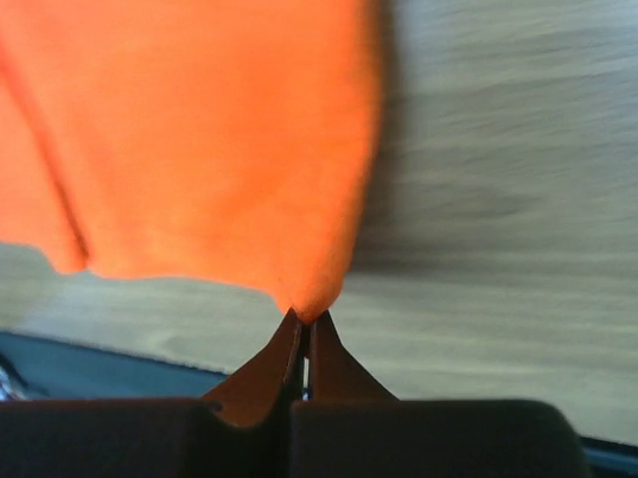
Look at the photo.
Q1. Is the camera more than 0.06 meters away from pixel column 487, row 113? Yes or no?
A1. Yes.

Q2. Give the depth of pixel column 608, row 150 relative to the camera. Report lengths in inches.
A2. Roughly 3.9 inches.

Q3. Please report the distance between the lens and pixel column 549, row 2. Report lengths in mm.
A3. I'd estimate 86 millimeters.

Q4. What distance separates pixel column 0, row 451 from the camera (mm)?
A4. The depth is 32 millimeters.

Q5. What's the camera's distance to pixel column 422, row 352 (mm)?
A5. Approximately 175 millimeters.

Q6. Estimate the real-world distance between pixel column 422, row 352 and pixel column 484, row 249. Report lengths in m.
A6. Approximately 0.060 meters.

